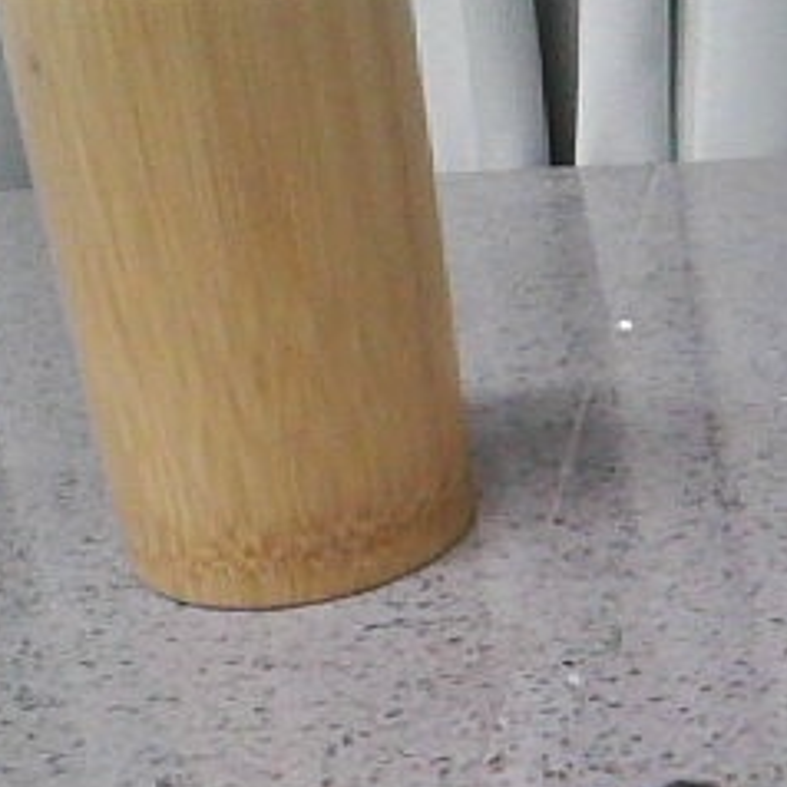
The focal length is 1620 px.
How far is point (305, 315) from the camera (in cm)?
31.8
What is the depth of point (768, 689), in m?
0.303
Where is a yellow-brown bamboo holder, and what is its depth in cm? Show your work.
Pixel: (219, 81)
Endpoints: (65, 291), (442, 241)
Size in the image = √((442 - 65)² + (291 - 241)²) = 380 px
True size ≈ 7.5 cm
Depth = focal length × true size / size in the image = 1620 × 7.5 / 380 = 32.0 cm
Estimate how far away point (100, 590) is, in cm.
35.6
